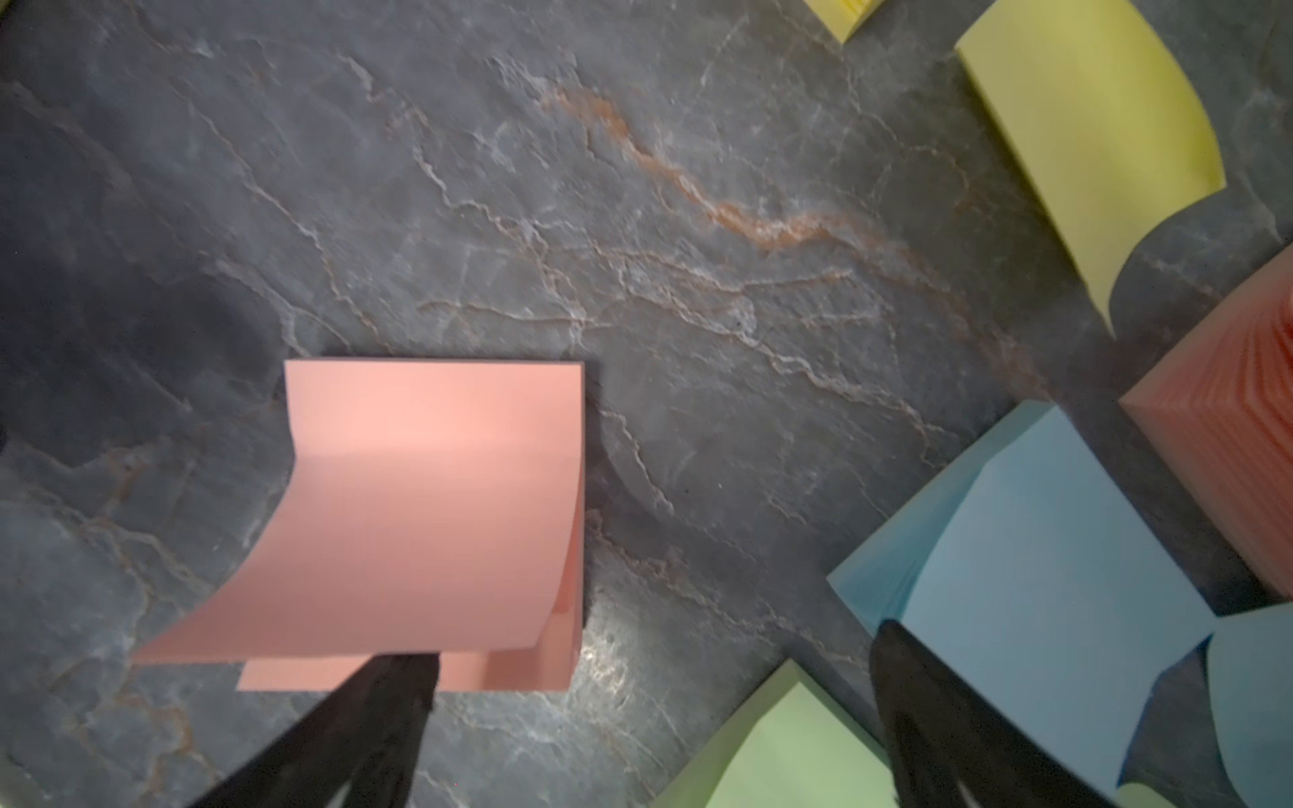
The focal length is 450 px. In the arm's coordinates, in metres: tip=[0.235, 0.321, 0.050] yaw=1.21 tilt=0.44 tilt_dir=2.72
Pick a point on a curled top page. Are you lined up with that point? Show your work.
Curled top page: pixel (1093, 102)
Where the gripper would land: (648, 574)
Gap right in the image ≈ 0.120 m
Gap up in the image ≈ 0.126 m
Image right, in the arm's axes = (cos(yaw), sin(yaw)) = (cos(1.21), sin(1.21)) = (0.353, 0.936)
Image up, in the arm's axes = (-sin(yaw), cos(yaw)) = (-0.936, 0.353)
Move = gap right × image right + gap up × image up = 0.120 × (0.353, 0.936) + 0.126 × (-0.936, 0.353) = (-0.076, 0.157) m
Target = tip + move = (0.235, 0.321) + (-0.076, 0.157) = (0.159, 0.478) m
Distance to move = √((-0.076)² + 0.157²) = 0.174 m
Lined up (within 0.02 m)? 0.174 ≥ 0.02, so no
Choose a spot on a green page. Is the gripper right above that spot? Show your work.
Green page: pixel (788, 753)
Where the gripper would land: (648, 574)
Gap right in the image ≈ 0.038 m
Gap up in the image ≈ -0.042 m
Image right, in the arm's axes = (cos(yaw), sin(yaw)) = (cos(1.21), sin(1.21)) = (0.353, 0.936)
Image up, in the arm's axes = (-sin(yaw), cos(yaw)) = (-0.936, 0.353)
Move = gap right × image right + gap up × image up = 0.038 × (0.353, 0.936) + (-0.042) × (-0.936, 0.353) = (0.053, 0.021) m
Target = tip + move = (0.235, 0.321) + (0.053, 0.021) = (0.288, 0.342) m
Distance to move = √(0.053² + 0.021²) = 0.057 m
Lined up (within 0.02 m)? 0.057 ≥ 0.02, so no
